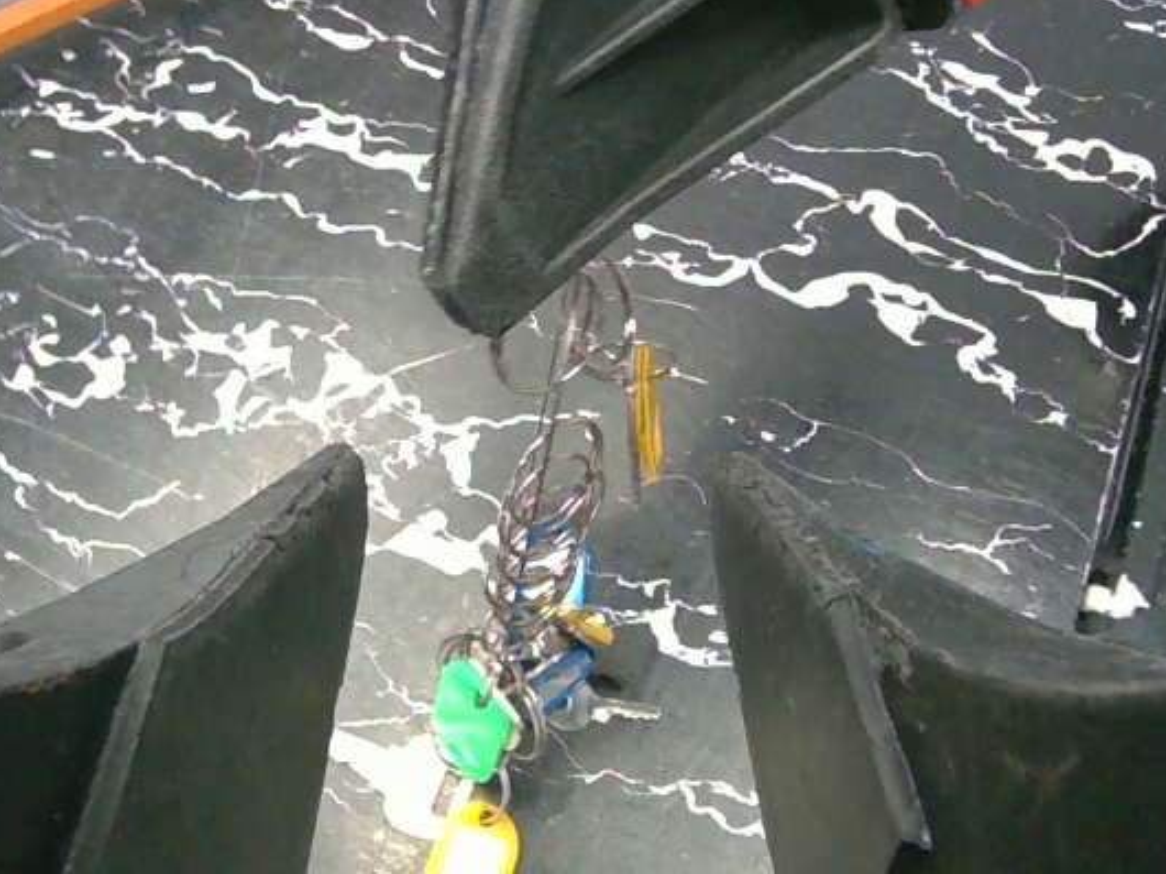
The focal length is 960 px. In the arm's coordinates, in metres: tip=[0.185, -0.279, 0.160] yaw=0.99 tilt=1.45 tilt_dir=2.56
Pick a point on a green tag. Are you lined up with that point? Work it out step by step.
Green tag: at (474, 718)
Spot straight below the gripper: (547, 695)
Error right in the image ~ -0.017 m
Error up in the image ~ -0.014 m
Image right, in the arm's axes = (cos(yaw), sin(yaw)) = (cos(0.99), sin(0.99)) = (0.549, 0.836)
Image up, in the arm's axes = (-sin(yaw), cos(yaw)) = (-0.836, 0.549)
Move = error right * image right + error up * image up = -0.017 * (0.549, 0.836) + (-0.014) * (-0.836, 0.549) = (0.002, -0.022) m
New position = tip + move = (0.185, -0.279) + (0.002, -0.022) = (0.187, -0.301) m
Length of the move = sqrt(0.002**2 + (-0.022)**2) = 0.022 m
Lined up (within 0.02 m)? 0.022 >= 0.02, so no
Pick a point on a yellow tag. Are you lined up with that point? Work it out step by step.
Yellow tag: at (474, 824)
Spot straight below the gripper: (547, 695)
Error right in the image ~ -0.019 m
Error up in the image ~ -0.034 m
Image right, in the arm's axes = (cos(yaw), sin(yaw)) = (cos(0.99), sin(0.99)) = (0.549, 0.836)
Image up, in the arm's axes = (-sin(yaw), cos(yaw)) = (-0.836, 0.549)
Move = error right * image right + error up * image up = -0.019 * (0.549, 0.836) + (-0.034) * (-0.836, 0.549) = (0.018, -0.035) m
New position = tip + move = (0.185, -0.279) + (0.018, -0.035) = (0.203, -0.314) m
Length of the move = sqrt(0.018**2 + (-0.035)**2) = 0.039 m
Lined up (within 0.02 m)? 0.039 >= 0.02, so no
